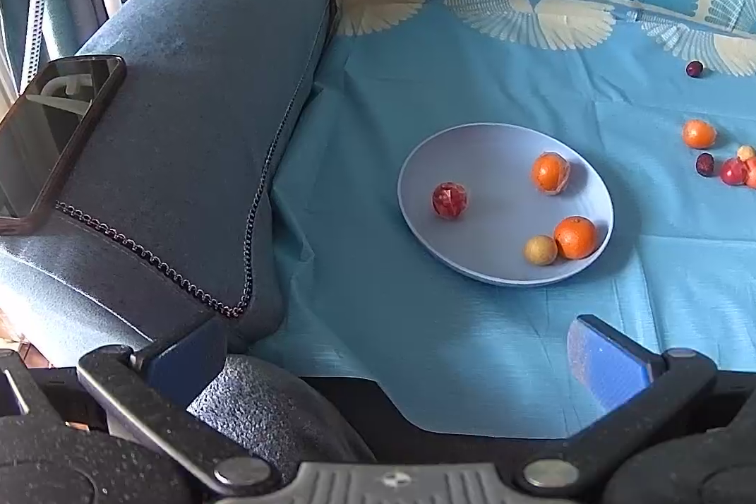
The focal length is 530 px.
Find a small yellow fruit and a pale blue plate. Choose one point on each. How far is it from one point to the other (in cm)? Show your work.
Small yellow fruit: pixel (541, 250), depth ~ 42.5 cm
Pale blue plate: pixel (472, 159), depth ~ 51.6 cm
Offset across the image ~ 9.3 cm
Depth offset = 51.6 - 42.5 = 9.1 cm
Straight-line distance = sqrt(offset across the image**2 + depth offset**2) = sqrt(9.3**2 + 9.1**2) = 13.0 cm
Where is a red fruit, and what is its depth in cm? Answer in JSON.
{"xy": [449, 201], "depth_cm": 45.6}
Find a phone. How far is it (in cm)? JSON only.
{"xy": [39, 141], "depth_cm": 27.8}
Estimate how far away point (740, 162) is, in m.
0.512
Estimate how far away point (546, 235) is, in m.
0.459
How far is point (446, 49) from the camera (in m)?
0.681
